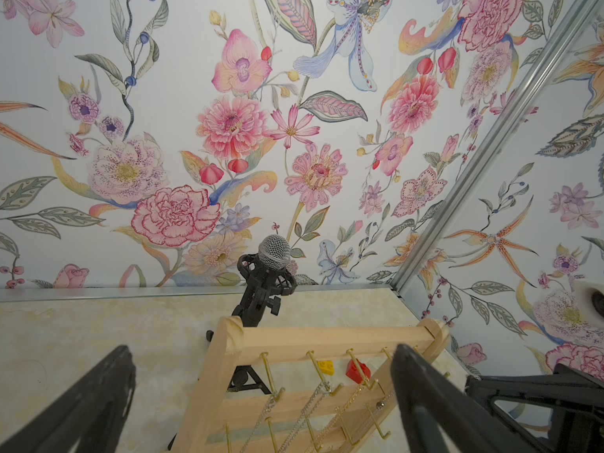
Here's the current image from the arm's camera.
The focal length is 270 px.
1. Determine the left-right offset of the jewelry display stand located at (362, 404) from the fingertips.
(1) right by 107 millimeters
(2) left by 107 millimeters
1
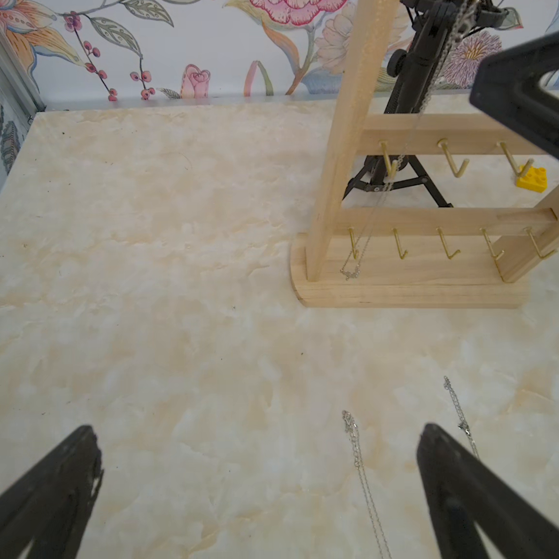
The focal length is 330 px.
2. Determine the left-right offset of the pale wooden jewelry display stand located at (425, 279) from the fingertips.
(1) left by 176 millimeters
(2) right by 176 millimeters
2
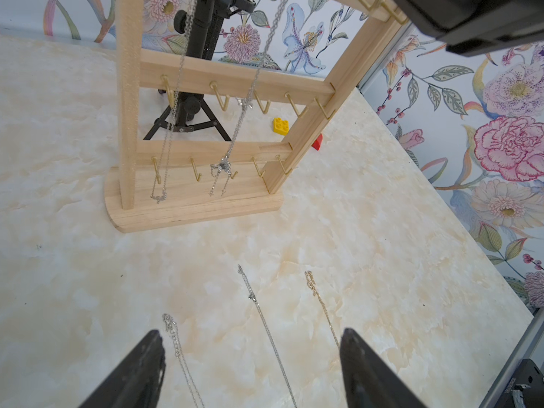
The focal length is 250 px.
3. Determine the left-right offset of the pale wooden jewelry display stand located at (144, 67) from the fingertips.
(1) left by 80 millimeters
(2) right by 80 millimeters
1
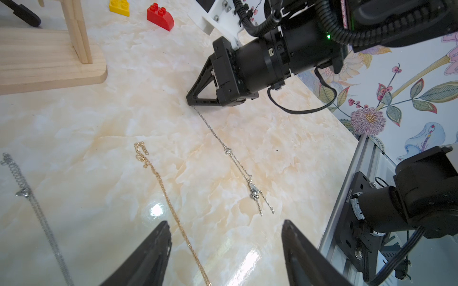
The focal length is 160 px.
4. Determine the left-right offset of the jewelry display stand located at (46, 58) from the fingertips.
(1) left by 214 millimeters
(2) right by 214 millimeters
1
